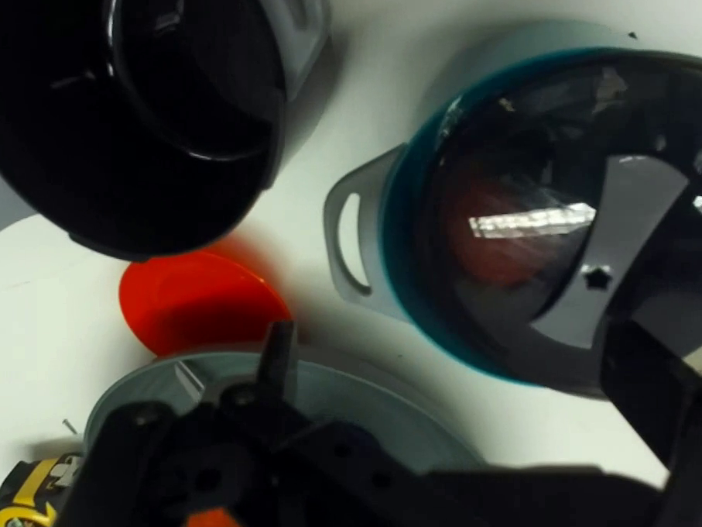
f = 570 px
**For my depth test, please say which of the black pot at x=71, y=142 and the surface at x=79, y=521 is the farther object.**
The black pot at x=71, y=142.

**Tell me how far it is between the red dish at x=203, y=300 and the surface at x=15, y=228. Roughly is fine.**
116 mm.

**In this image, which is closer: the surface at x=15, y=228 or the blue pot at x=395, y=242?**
The blue pot at x=395, y=242.

